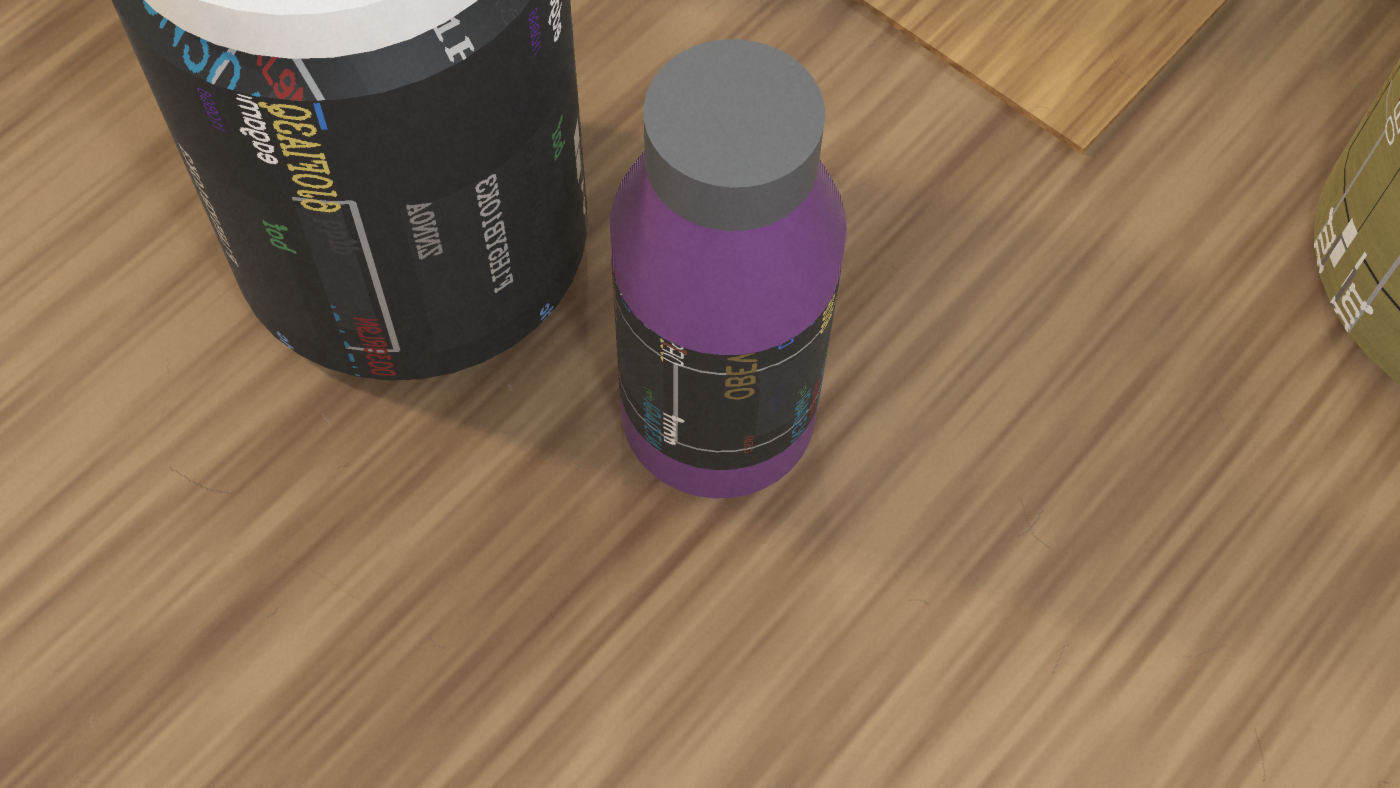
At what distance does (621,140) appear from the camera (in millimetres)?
410

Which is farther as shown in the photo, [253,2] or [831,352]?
[831,352]

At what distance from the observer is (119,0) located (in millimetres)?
291

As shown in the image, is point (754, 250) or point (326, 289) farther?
point (326, 289)

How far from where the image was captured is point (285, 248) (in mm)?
329

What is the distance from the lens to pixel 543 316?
37.9 centimetres

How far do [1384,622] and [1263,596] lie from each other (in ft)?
0.08

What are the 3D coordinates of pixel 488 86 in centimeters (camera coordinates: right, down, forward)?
(-3.7, -5.4, 29.8)

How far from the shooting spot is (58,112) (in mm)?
412

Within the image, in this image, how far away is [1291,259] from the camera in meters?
0.40

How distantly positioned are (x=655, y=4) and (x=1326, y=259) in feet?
0.57

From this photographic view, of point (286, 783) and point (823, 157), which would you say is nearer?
point (286, 783)

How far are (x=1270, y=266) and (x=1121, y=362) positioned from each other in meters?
0.05

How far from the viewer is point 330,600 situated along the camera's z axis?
356mm

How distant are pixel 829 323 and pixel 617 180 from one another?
0.10 meters

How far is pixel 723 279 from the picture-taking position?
11.54 inches

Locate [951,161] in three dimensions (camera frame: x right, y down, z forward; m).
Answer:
(0.061, -0.056, 0.409)

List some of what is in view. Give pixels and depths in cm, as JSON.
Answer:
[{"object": "bottle", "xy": [725, 270], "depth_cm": 29.2}]
